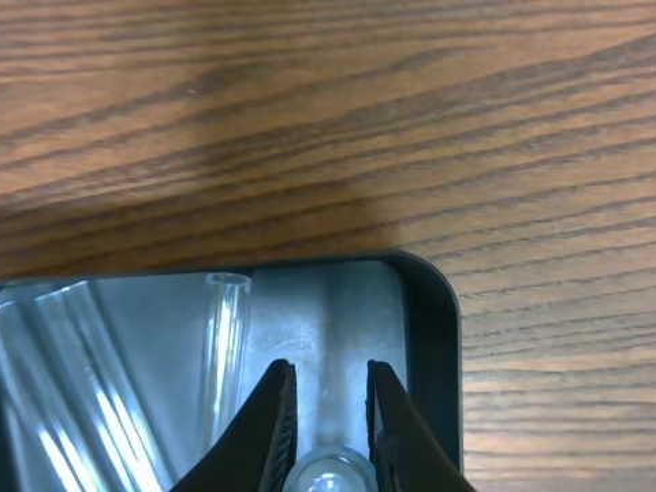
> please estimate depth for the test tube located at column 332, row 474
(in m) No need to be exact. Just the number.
0.18
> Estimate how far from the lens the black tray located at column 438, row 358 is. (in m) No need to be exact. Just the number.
0.16
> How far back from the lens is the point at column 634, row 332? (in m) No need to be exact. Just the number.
0.18
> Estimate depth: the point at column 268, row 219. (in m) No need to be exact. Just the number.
0.17
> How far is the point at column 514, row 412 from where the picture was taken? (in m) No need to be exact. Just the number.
0.18
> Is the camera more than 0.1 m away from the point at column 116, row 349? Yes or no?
yes
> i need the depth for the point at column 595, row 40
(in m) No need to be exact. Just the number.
0.17
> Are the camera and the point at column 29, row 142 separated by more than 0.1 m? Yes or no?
yes
